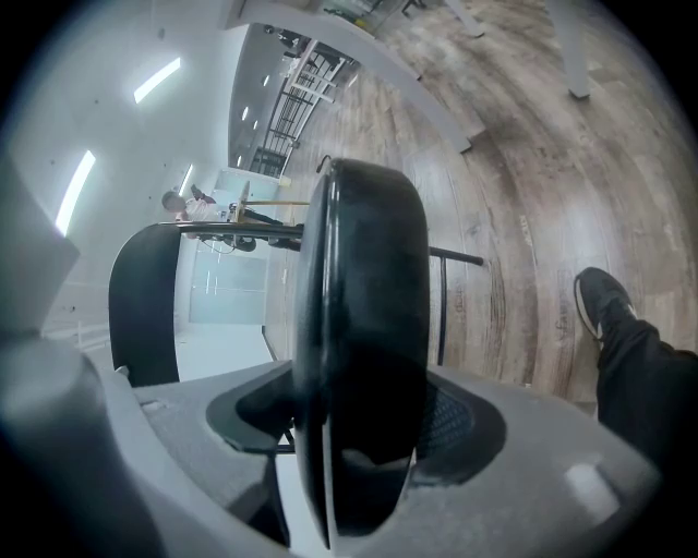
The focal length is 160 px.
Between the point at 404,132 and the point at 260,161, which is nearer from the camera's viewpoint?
the point at 404,132

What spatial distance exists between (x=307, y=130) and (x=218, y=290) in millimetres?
4963

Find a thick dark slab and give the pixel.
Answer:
(365, 283)

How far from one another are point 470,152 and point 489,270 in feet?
1.362

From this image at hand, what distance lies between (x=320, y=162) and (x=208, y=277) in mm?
4561

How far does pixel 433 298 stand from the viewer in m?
0.525

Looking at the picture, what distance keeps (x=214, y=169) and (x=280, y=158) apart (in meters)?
2.338

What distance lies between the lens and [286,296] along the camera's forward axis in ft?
7.755

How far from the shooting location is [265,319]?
471.1cm

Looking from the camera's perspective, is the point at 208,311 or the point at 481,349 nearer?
the point at 481,349

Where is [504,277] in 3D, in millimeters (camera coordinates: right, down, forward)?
(407, -8, 344)

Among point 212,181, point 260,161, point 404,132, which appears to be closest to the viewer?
point 404,132

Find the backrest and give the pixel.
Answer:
[141, 305]

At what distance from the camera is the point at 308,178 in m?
2.120

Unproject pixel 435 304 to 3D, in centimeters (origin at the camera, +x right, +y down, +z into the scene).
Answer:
(28.2, 8.3, 51.6)

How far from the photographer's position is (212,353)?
2.295 metres

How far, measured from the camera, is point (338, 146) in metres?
1.347

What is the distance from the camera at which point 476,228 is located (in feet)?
1.353

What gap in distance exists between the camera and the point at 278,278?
310.3 cm
